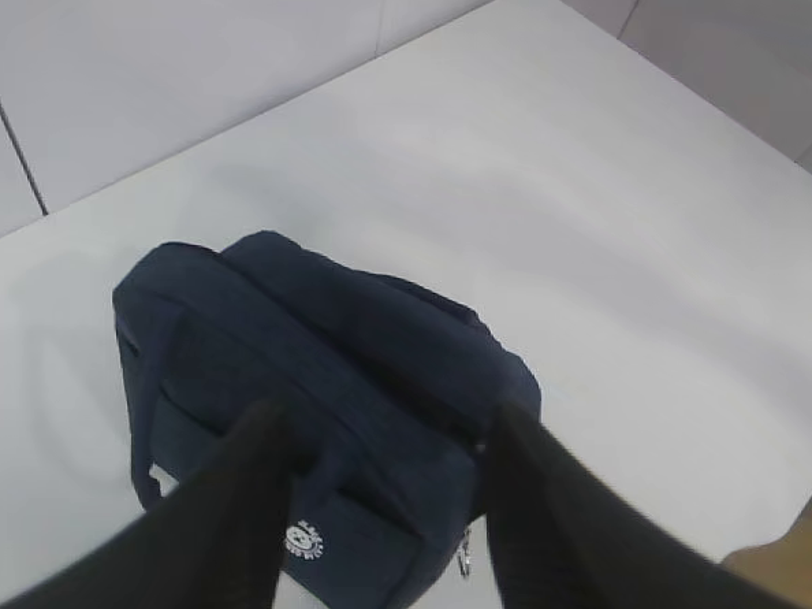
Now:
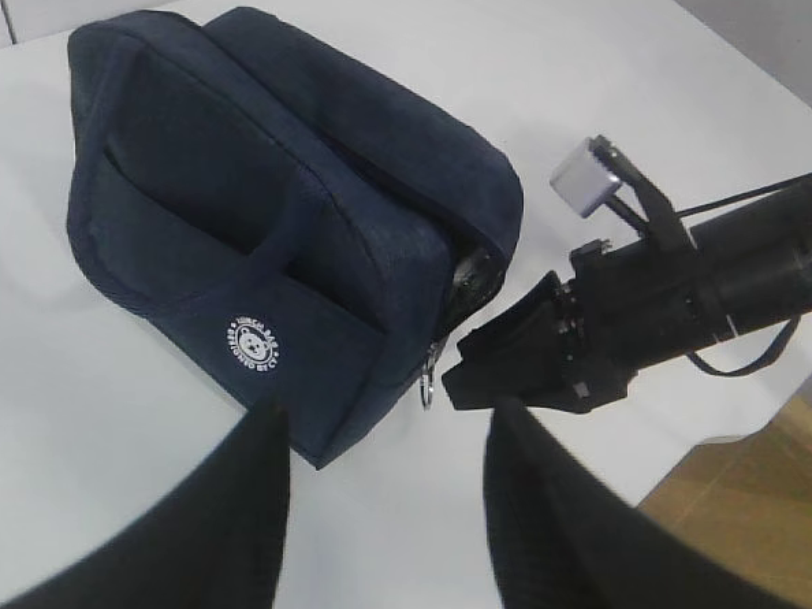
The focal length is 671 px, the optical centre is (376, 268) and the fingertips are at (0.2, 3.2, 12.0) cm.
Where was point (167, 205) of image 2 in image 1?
[213, 427]
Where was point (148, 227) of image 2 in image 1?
[195, 445]
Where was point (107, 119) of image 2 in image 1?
[159, 370]
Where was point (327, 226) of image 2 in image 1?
[365, 470]
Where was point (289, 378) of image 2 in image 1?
[334, 565]
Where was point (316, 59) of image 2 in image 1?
[340, 284]
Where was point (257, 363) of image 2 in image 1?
[303, 552]
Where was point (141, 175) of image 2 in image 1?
[187, 402]
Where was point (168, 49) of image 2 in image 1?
[207, 313]
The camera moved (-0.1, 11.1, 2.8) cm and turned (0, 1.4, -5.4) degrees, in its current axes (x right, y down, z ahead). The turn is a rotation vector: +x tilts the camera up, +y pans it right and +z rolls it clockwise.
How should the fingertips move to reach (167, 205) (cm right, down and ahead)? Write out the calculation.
In image 1: (213, 427)
Lens distortion: small
Corrected for the turn = (213, 427) rotated by (0, -1.4, 5.4) degrees = (181, 411)
Disparity in y = 411 − 205 = 206 px
Pixels from centre = 411 − 268 = 143 px
Depth = (focal length × move down − pixels from centre × move ahead) / disparity = (671 × 11.1 − 143 × 2.8) / 206 = (7448.1 − 400.4) / 206 = 7047.7 / 206 = 34.2 cm
Right of the camera = (x − centre x) × depth / focal length = (167 − 376) × 34.2 / 671 = -10.7 cm
Down from the camera = (y − centre y) × depth / focal length = (205 − 268) × 34.2 / 671 = -3.2 cm
From the fingertips = (right, down, depth) − fingertips = (-10.7, -3.2, 34.2) − (0.2, 3.2, 12.0) = (-10.9, -6.4, 22.2) cm
Is that point where the fingertips would close? no
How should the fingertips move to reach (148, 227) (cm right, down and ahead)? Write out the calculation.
In image 1: (195, 445)
Lens distortion: small
Corrected for the turn = (195, 445) rotated by (0, -1.4, 5.4) degrees = (161, 428)
Disparity in y = 428 − 227 = 201 px
Pixels from centre = 428 − 268 = 160 px
Depth = (focal length × move down − pixels from centre × move ahead) / disparity = (671 × 11.1 − 160 × 2.8) / 201 = (7448.1 − 448) / 201 = 7000.1 / 201 = 34.8 cm
Right of the camera = (x − centre x) × depth / focal length = (148 − 376) × 34.8 / 671 = -11.8 cm
Down from the camera = (y − centre y) × depth / focal length = (227 − 268) × 34.8 / 671 = -2.1 cm
From the fingertips = (right, down, depth) − fingertips = (-11.8, -2.1, 34.8) − (0.2, 3.2, 12.0) = (-12.0, -5.3, 22.8) cm
Is that point where the fingertips would close? no
